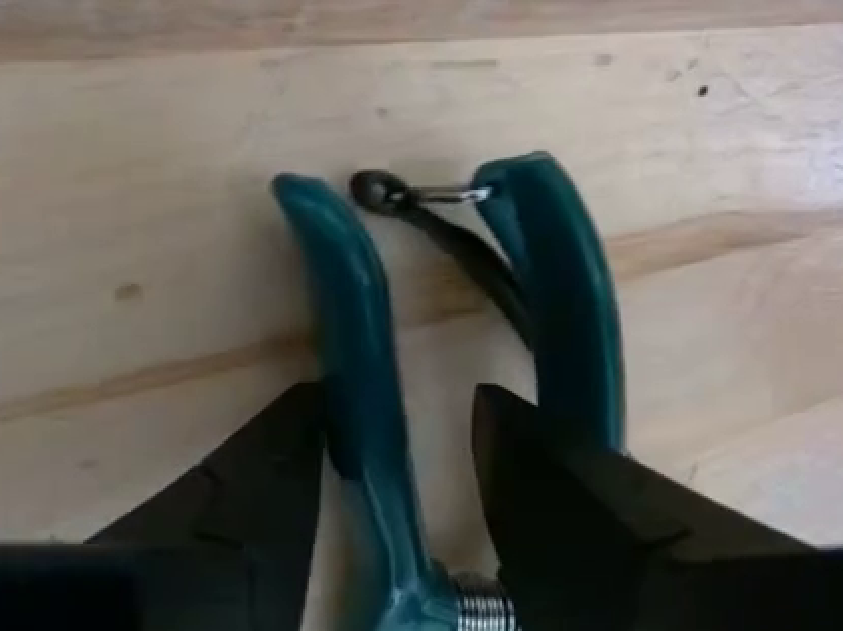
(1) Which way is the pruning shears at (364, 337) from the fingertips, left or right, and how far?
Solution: left by 0.6 cm
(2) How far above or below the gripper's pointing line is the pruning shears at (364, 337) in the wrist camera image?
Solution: up by 2.1 cm
